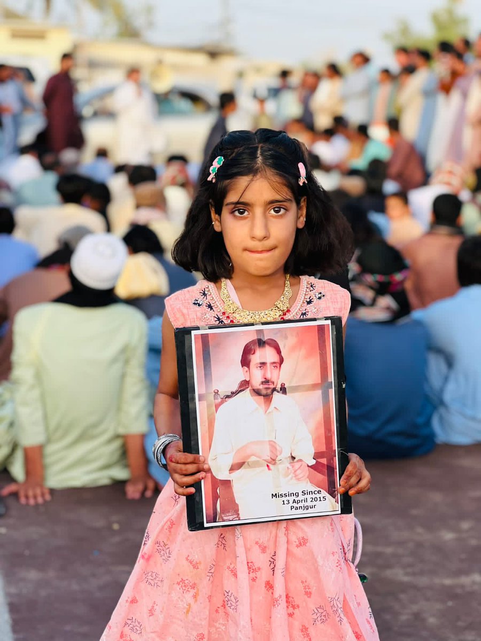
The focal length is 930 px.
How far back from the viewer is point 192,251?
8.08ft

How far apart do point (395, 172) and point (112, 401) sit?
828cm

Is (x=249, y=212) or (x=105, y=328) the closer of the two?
(x=249, y=212)

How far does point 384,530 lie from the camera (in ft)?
13.9

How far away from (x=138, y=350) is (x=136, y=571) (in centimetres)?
230

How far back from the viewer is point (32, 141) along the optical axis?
584 inches

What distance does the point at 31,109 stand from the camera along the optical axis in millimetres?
15297

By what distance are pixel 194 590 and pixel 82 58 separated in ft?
84.4

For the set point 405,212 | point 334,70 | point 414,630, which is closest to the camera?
point 414,630

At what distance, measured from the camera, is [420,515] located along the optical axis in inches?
173

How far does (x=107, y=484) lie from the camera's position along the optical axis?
15.8 feet

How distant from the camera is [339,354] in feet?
7.15

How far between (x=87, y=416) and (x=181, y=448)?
8.27 feet

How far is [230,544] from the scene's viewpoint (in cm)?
233

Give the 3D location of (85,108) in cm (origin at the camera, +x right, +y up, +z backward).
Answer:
(-288, 396, -1731)

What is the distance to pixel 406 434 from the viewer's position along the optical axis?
5078 mm

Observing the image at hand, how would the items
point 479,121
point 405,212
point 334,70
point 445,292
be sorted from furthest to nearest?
point 334,70
point 479,121
point 405,212
point 445,292

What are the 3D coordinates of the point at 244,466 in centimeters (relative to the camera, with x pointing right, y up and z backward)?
(1, -34, -215)

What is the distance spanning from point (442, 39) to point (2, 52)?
2856 cm

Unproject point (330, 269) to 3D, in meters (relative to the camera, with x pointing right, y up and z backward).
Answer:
(0.24, 0.14, -2.50)

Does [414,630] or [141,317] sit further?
[141,317]

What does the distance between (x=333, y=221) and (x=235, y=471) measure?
0.74 m
